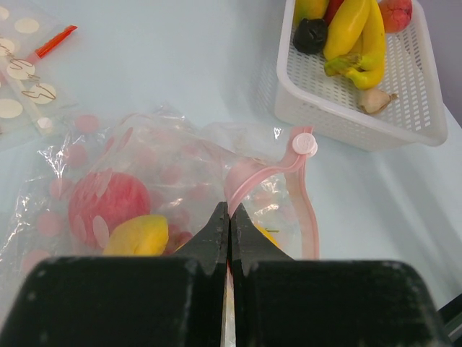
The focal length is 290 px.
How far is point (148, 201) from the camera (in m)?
0.316
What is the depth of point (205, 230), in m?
0.107
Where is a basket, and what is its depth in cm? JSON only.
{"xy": [315, 99], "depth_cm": 34.0}
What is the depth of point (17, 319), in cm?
3.3
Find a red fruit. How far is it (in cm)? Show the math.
Position in the image: (397, 11)
Opposite edges: (382, 16), (411, 16)
Apparent size = 411 - 382 = 29 px
True size ≈ 4.8 cm
Distance = focal length × true size / apparent size = 290 × 4.8 / 29 = 48.0 cm
